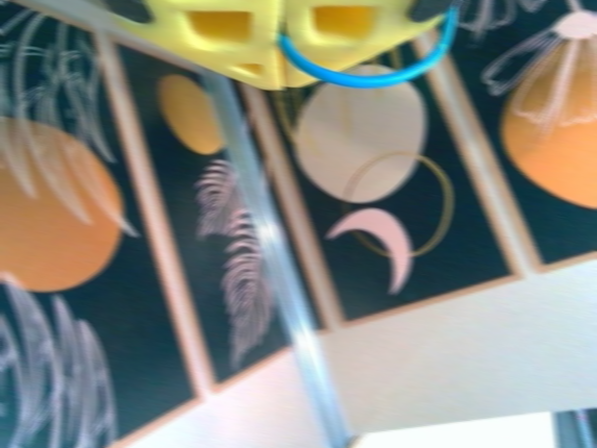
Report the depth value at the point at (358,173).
769 mm
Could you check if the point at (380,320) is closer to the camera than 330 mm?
no
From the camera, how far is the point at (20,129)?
509 mm
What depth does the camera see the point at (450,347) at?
695 mm
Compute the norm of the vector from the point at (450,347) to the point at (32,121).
714 mm
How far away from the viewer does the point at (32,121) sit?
528 mm
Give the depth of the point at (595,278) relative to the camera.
592 mm
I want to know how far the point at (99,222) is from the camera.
557 mm
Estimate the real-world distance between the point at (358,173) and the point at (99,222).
449 mm
